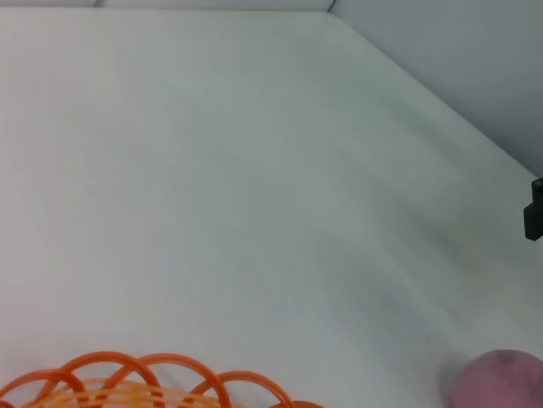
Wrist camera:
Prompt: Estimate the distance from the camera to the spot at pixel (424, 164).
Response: about 67.8 centimetres

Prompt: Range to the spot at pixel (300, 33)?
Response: about 78.5 centimetres

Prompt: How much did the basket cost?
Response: I can't tell the basket's price from a photo.

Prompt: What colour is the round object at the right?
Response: Dusky pink.

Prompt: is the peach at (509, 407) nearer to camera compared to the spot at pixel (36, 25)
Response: yes

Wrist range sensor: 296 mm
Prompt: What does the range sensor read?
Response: 296 mm

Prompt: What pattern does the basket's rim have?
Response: Its rim is made of overlapping curved loops.

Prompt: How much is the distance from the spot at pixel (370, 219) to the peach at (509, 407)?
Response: about 18.8 centimetres

